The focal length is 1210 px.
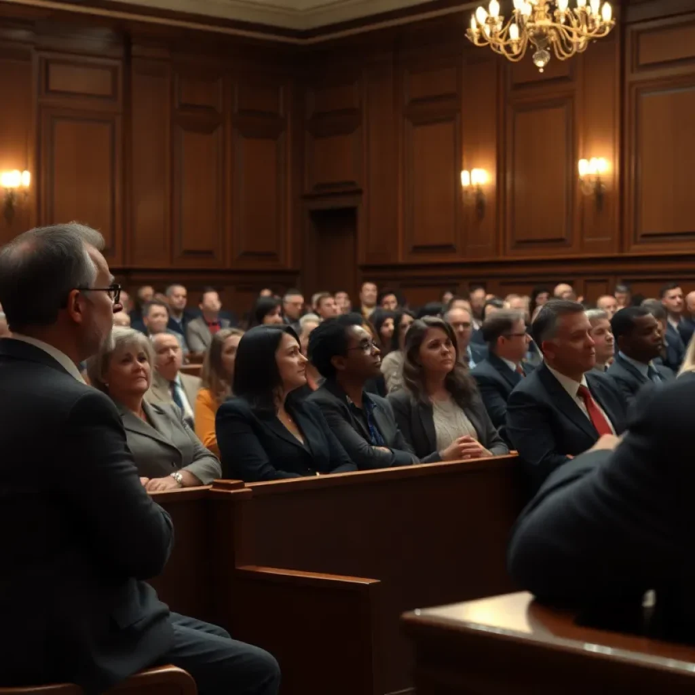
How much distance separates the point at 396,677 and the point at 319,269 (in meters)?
12.8

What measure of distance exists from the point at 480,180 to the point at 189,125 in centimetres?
391

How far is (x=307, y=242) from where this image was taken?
16.7 meters

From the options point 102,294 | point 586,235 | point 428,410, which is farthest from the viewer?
point 586,235

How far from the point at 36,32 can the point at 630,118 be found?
23.0ft

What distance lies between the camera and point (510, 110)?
1422cm

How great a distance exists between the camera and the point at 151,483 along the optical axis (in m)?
4.37

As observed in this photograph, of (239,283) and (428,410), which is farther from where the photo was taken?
(239,283)

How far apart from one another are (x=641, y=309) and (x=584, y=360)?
6.10ft

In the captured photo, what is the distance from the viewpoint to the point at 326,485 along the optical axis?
13.1 feet

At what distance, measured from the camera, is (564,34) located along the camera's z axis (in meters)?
10.4

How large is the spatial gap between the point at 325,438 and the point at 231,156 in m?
11.6

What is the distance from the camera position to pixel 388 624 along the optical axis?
4.18 meters

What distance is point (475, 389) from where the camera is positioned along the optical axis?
5.79 m

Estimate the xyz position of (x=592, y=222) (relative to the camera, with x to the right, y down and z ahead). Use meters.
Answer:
(2.73, -1.40, 13.46)

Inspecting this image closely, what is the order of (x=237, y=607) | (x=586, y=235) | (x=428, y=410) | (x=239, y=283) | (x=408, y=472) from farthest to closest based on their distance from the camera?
(x=239, y=283) > (x=586, y=235) > (x=428, y=410) > (x=408, y=472) > (x=237, y=607)

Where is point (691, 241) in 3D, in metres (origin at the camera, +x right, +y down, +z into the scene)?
(3.64, -1.12, 12.75)

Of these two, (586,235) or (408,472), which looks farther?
(586,235)

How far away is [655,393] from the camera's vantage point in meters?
1.73

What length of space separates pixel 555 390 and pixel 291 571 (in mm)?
1707

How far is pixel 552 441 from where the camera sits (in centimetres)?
482

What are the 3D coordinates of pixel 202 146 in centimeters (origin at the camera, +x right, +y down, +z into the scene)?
(-190, -263, 1578)

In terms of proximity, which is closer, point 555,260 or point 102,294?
point 102,294
